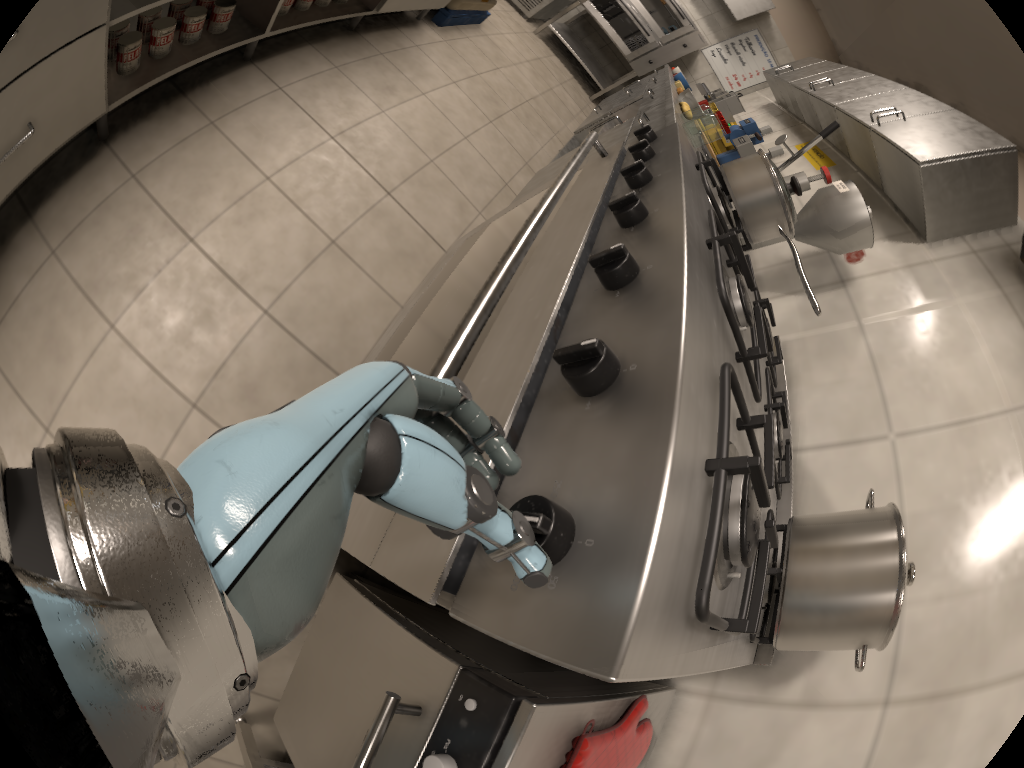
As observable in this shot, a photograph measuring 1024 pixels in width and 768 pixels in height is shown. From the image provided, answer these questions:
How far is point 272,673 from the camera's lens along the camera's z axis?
58.6 centimetres

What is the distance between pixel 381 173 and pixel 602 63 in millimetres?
3565

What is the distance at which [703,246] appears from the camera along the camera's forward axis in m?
0.370

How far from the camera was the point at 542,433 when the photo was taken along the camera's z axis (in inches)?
10.76

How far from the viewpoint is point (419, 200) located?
1180 millimetres

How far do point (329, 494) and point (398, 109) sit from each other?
162.8 cm

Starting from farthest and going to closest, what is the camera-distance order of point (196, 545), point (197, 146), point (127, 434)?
point (197, 146) > point (127, 434) > point (196, 545)

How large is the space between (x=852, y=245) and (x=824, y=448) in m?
0.625

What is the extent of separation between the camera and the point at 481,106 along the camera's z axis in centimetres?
153.2

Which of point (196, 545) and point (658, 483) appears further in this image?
point (658, 483)

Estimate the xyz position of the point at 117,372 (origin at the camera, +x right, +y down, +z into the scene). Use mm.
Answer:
(-885, -26, 480)

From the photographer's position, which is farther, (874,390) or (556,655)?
(874,390)

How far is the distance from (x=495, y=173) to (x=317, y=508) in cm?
176.0

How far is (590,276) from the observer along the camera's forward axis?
38.4 centimetres

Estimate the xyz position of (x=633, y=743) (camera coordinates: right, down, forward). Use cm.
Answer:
(19.5, 57.6, 36.3)

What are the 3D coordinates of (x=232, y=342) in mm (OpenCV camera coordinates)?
(-677, -100, 707)

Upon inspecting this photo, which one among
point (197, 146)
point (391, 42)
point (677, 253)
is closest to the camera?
point (677, 253)

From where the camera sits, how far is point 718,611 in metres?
0.248

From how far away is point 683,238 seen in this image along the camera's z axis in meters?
0.312

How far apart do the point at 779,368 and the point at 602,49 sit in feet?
13.096

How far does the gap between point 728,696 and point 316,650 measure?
871 millimetres

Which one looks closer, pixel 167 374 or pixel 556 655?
pixel 556 655

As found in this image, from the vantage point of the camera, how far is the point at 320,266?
89.9cm
